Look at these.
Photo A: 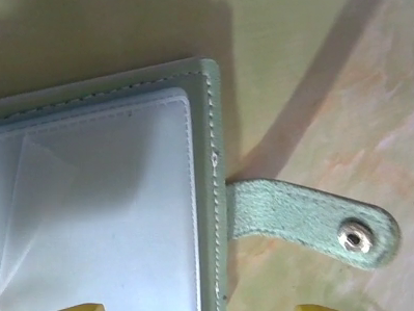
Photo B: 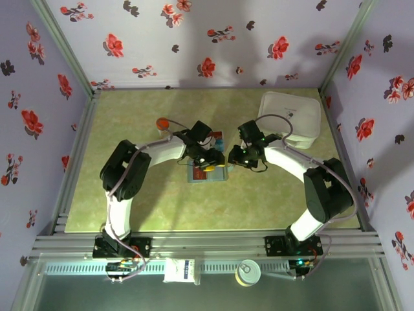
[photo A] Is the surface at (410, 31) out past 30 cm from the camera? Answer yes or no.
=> No.
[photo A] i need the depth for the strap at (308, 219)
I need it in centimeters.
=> 12.4 cm.
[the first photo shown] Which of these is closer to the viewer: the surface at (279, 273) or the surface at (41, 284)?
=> The surface at (41, 284).
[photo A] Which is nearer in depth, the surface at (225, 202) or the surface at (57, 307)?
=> The surface at (57, 307).
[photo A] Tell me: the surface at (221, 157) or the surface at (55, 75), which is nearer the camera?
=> The surface at (55, 75).
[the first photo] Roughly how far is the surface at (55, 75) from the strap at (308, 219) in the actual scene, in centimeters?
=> 8.2 cm.
